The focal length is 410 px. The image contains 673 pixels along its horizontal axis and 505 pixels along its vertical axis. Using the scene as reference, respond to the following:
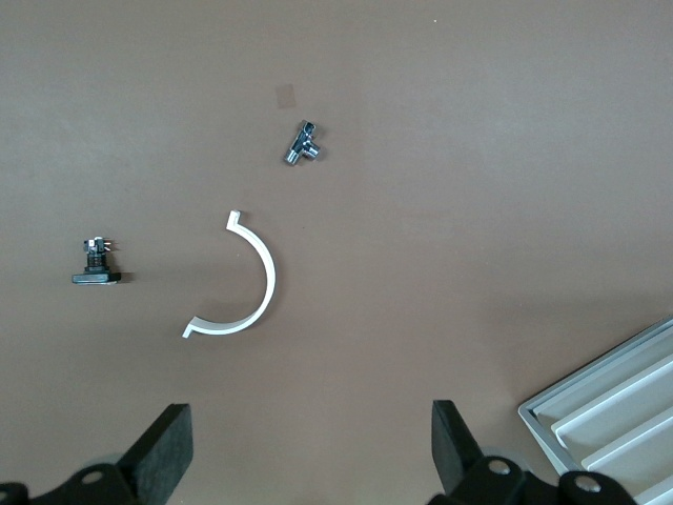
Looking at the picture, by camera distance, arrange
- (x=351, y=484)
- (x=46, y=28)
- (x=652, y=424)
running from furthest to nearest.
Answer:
(x=351, y=484)
(x=46, y=28)
(x=652, y=424)

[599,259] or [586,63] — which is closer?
[586,63]

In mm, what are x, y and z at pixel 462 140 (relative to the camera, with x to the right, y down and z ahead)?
(166, -158, 551)

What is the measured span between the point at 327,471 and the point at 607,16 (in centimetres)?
75.5

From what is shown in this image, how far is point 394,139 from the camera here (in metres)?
0.551

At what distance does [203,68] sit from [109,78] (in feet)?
0.412

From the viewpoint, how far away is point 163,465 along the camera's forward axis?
12.7cm

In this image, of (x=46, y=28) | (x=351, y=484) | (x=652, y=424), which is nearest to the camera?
(x=652, y=424)

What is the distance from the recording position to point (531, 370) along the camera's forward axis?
0.611 meters

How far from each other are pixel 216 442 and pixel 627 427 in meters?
0.568

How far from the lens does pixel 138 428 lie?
62.6cm

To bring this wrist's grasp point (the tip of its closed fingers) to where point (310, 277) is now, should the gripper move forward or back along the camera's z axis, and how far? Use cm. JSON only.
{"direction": "forward", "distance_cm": 42.0}

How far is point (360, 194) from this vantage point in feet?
1.849

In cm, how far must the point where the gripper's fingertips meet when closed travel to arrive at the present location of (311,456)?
53.4

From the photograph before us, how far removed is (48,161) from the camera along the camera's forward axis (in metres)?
0.554

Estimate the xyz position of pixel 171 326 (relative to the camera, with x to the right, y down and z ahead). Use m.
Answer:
(-0.246, 0.102, 0.596)

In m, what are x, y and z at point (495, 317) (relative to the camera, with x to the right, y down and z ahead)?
(0.229, 0.088, 0.596)

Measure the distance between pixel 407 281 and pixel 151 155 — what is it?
395mm

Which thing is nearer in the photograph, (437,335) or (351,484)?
(437,335)

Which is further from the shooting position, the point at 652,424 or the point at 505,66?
the point at 505,66

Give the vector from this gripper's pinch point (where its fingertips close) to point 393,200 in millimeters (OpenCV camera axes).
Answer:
(85, -141, 401)

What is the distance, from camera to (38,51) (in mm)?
529

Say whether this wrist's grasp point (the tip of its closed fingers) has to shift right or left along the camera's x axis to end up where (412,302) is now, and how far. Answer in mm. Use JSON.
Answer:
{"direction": "right", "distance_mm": 116}

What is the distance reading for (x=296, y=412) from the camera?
621 millimetres

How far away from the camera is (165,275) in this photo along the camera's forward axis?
583 millimetres

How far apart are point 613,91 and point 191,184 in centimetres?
58.3

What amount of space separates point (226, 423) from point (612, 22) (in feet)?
2.546
